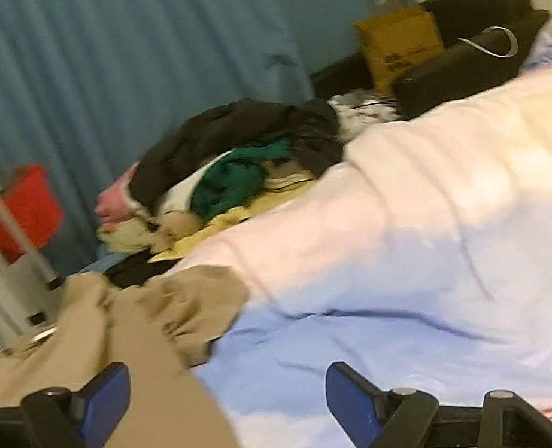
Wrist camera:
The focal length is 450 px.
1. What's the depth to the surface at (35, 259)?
1.107 meters
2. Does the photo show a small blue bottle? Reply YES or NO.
NO
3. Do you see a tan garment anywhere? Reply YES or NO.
YES
